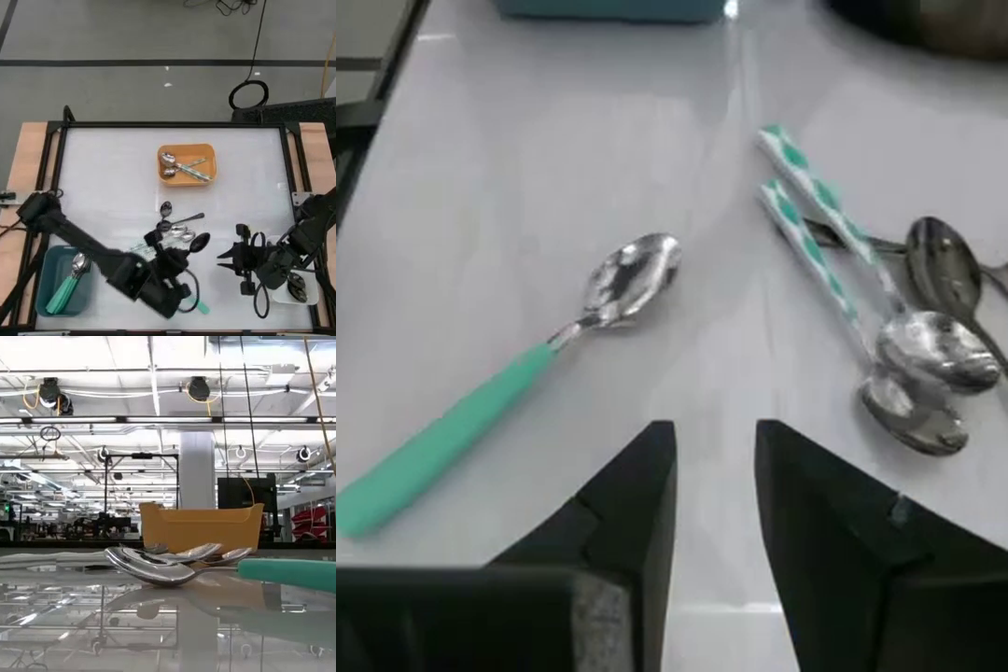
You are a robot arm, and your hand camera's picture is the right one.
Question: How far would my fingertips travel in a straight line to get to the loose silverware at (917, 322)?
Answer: 20.5 centimetres.

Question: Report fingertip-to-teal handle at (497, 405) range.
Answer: 16.6 centimetres.

